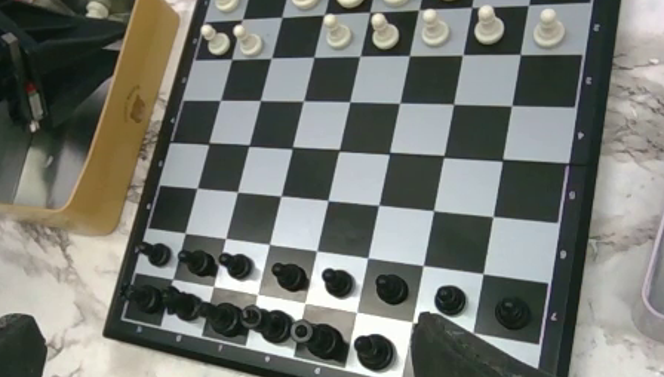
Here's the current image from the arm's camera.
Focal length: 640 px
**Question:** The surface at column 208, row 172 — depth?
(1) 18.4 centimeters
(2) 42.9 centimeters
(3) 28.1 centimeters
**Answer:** 2

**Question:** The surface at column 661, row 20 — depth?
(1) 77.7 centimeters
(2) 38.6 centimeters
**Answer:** 2

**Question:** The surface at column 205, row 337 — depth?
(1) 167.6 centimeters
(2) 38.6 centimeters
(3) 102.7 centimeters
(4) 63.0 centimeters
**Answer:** 2

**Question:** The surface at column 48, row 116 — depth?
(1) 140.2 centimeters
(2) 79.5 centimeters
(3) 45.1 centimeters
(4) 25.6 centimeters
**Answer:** 3

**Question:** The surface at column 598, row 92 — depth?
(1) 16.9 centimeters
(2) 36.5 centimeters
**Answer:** 2

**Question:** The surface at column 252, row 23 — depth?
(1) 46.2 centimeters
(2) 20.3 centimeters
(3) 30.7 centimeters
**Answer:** 1

